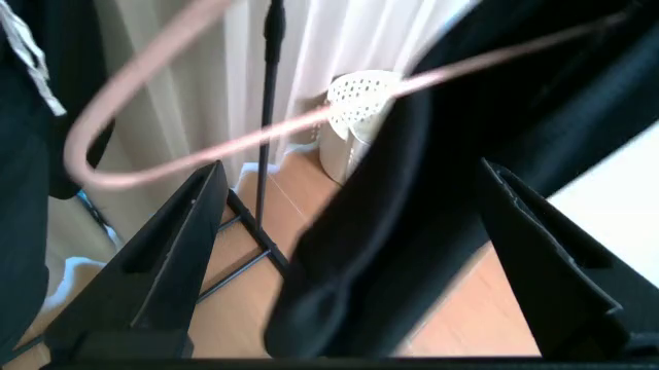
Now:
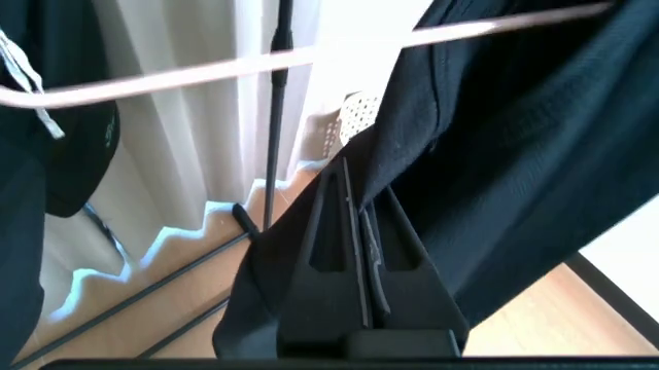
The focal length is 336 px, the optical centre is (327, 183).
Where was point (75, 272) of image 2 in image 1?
[67, 260]
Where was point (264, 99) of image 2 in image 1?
[253, 80]
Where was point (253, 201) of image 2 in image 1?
[243, 185]
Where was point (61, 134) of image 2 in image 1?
[62, 111]
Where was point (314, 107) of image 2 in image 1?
[302, 88]
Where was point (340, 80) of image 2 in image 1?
[327, 61]
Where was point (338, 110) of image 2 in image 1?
[325, 92]
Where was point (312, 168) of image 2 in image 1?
[300, 151]
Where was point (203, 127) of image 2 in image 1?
[193, 110]
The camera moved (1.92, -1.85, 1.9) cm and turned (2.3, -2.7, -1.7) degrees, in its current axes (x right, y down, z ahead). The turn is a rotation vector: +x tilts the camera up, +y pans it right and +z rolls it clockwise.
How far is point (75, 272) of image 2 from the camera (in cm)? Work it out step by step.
Match in image 1: (67, 260)
Lens distortion: small
Without the rotation = (67, 260) rotated by (-2.3, 2.7, 1.7) degrees = (87, 264)
Disparity in x = 87 - 75 = 12 px
Pixels from centre = 87 - 327 = -240 px
Depth = (focal length * move right - pixels from centre * move ahead) / disparity = (336 * 1.92 - (-240) * 1.9) / 12 = (645.12 - (-456)) / 12 = 1101.12 / 12 = 91.8 cm
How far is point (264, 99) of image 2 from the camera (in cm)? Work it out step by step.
Match in image 1: (253, 80)
Lens distortion: small
Without the rotation = (253, 80) rotated by (-2.3, 2.7, 1.7) degrees = (273, 94)
Disparity in x = 273 - 264 = 9 px, too small to triangulate
Depth ≈ 85.9 cm
